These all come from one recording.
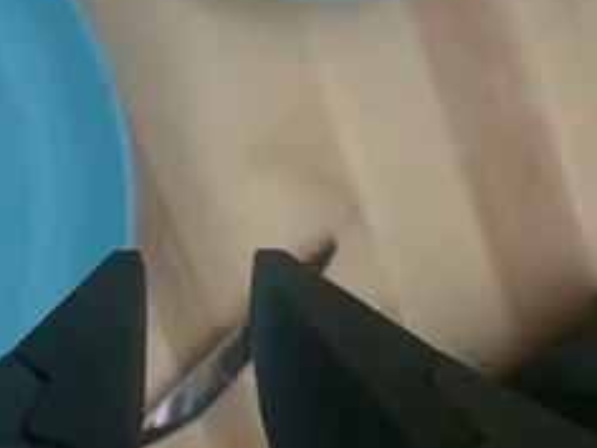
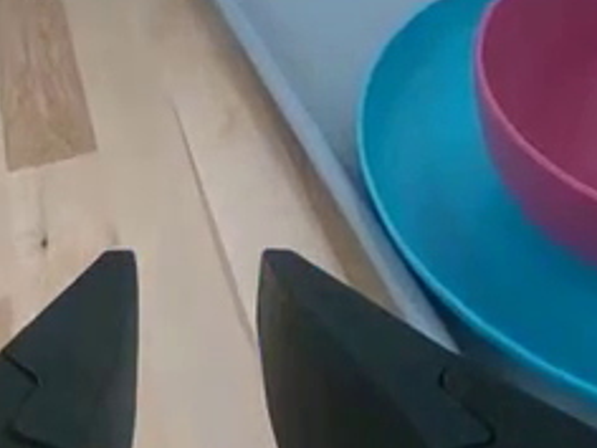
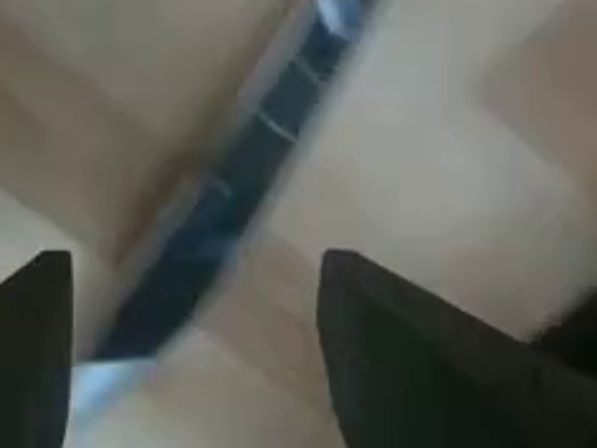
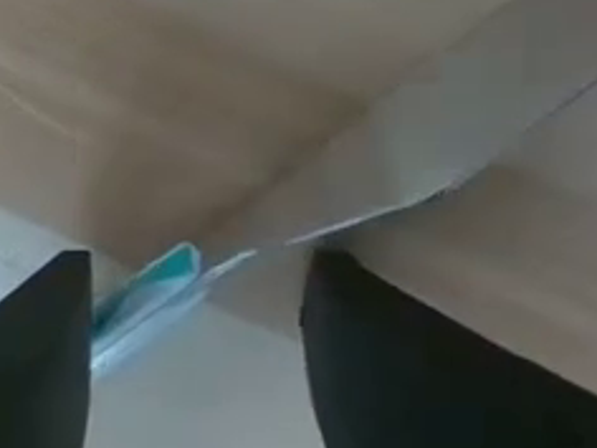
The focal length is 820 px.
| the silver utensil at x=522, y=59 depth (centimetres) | 8.7 |
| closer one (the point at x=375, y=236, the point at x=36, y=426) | point at x=36, y=426 |
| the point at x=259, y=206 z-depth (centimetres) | 9.5 |
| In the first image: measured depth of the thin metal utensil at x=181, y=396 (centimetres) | 30.2 |
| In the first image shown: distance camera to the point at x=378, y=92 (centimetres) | 31.4 |
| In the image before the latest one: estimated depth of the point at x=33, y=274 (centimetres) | 9.3 |
